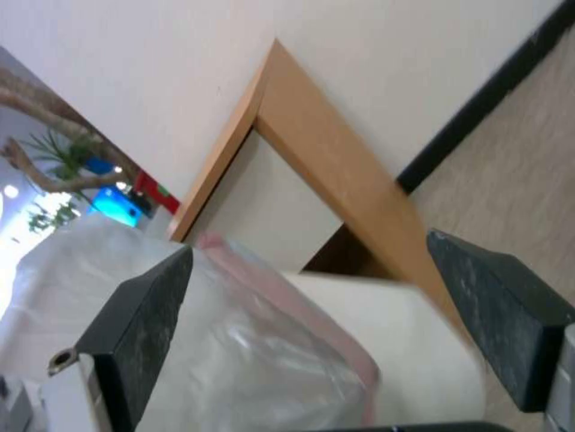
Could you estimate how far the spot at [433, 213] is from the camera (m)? About 0.675 m from the camera.
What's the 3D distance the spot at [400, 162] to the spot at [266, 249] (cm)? Estimated: 47.9 cm.
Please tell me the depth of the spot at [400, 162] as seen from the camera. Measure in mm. 756 mm or so.
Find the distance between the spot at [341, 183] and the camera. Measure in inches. Looks like 16.9 in.
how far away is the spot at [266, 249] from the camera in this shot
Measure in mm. The depth is 431 mm.
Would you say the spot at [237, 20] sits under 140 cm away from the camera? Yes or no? yes
